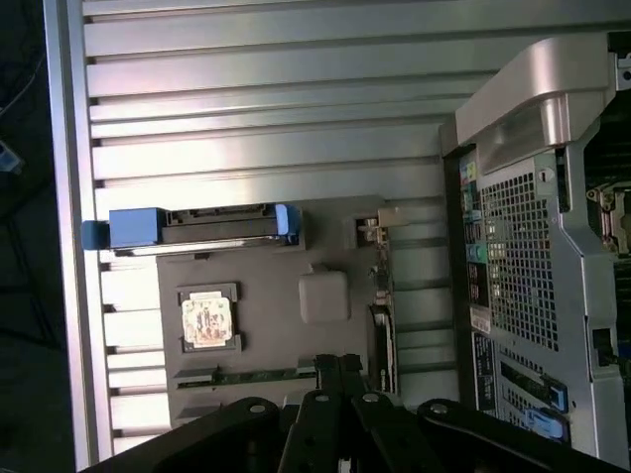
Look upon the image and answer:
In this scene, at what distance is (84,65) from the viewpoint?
1.226ft

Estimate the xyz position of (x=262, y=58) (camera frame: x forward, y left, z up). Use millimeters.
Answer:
(378, 51, 173)

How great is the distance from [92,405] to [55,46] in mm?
347

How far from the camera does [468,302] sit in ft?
1.170

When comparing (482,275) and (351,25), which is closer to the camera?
(482,275)

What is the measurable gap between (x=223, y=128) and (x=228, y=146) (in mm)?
18

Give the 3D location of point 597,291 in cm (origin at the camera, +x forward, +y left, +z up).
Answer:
(20.5, -15.0, -2.9)

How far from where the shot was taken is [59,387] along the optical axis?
1.170 meters

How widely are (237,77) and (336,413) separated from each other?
13.86 inches

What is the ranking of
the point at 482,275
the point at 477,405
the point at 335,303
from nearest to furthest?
the point at 335,303 < the point at 482,275 < the point at 477,405

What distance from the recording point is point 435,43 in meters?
0.380

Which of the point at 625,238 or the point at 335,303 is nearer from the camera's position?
the point at 335,303

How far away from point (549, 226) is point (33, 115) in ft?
4.743

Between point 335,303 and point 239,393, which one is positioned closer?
point 335,303

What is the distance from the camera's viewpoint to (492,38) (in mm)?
380

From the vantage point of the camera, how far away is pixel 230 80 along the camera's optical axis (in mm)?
376

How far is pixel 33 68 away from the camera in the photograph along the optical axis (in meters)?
1.206

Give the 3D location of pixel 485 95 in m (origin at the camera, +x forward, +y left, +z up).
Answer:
(0.267, -0.116, 0.096)

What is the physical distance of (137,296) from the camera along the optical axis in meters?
0.369

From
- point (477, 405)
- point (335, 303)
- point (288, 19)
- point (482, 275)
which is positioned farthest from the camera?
point (288, 19)

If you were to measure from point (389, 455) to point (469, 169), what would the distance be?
30.4 centimetres

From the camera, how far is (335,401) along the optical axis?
104 millimetres

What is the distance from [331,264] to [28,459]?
1391 mm
